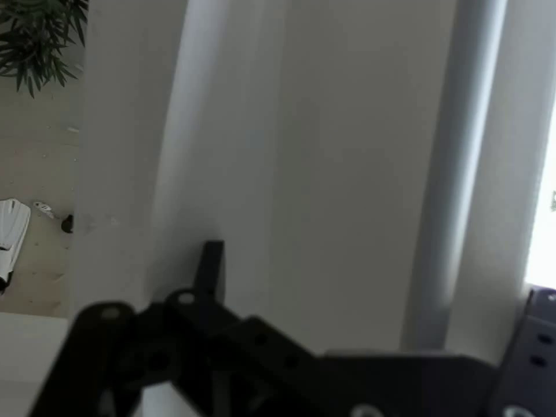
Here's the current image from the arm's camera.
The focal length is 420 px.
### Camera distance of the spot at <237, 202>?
16.1 centimetres

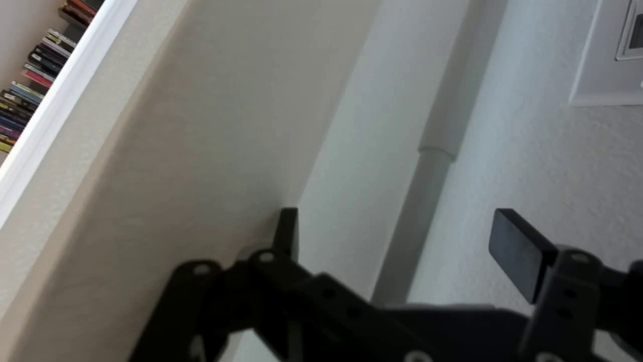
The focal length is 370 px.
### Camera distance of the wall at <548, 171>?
20.6 centimetres

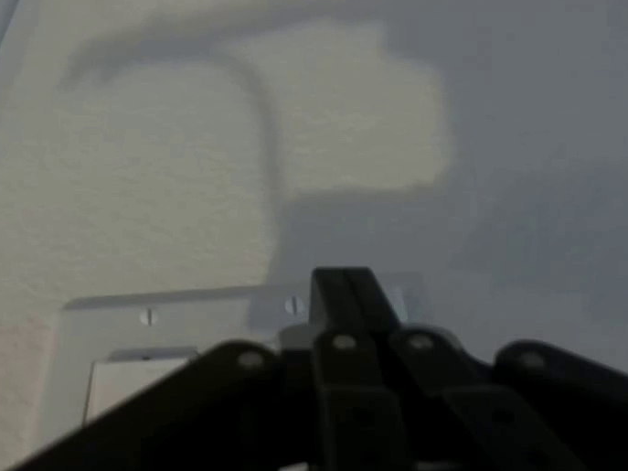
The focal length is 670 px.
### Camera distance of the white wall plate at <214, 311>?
21.2 centimetres

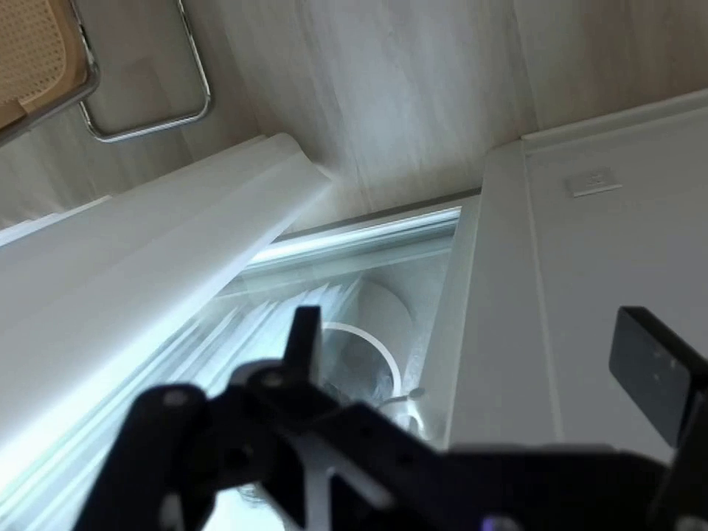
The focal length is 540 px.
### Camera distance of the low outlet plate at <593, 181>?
87.1 centimetres

